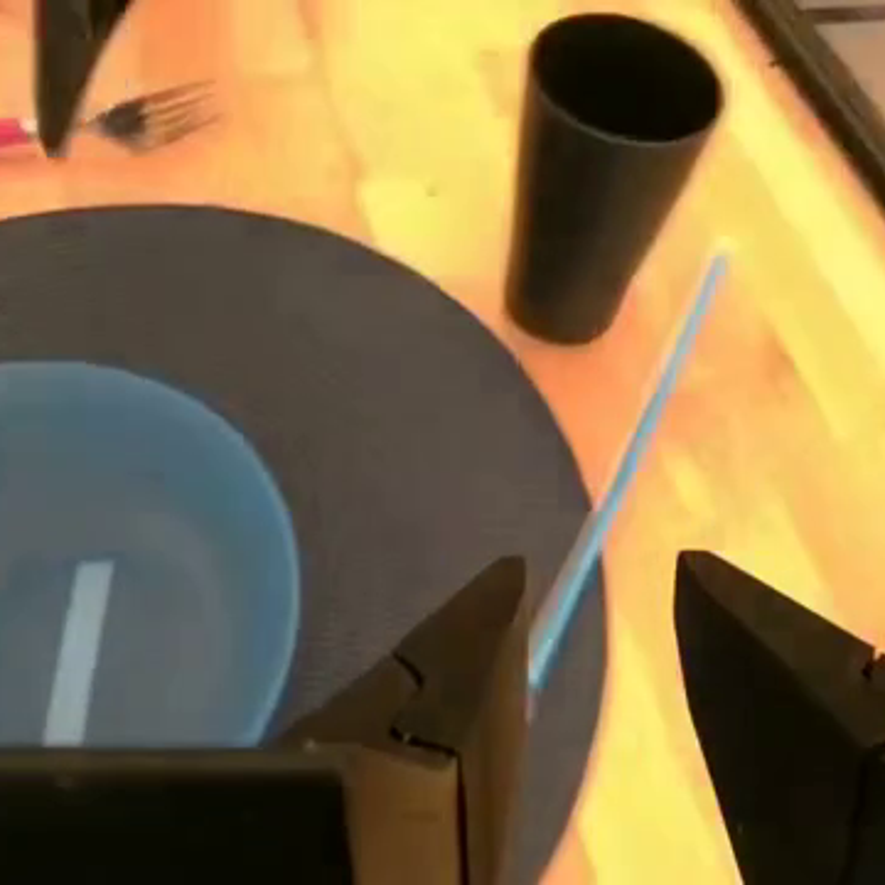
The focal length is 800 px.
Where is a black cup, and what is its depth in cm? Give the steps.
Location: (625, 87)
Edges: (519, 171), (678, 188)
Size in the image = √((678 − 519)² + (188 − 171)²) = 160 px
Real size ≈ 6.2 cm
Depth = focal length × real size / size in the image = 800 × 6.2 / 160 = 31.0 cm
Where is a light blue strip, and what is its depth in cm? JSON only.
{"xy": [554, 615], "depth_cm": 31.5}
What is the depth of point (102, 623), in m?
0.291
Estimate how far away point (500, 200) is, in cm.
42.9
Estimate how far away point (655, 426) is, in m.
0.375
